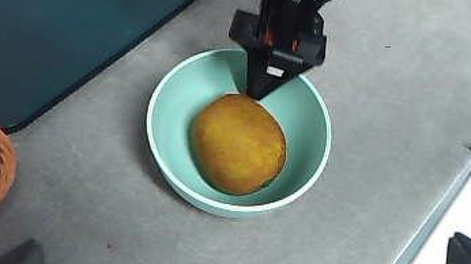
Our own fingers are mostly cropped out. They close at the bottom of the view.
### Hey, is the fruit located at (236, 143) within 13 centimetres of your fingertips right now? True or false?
False.

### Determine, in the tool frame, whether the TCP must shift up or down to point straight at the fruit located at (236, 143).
Down.

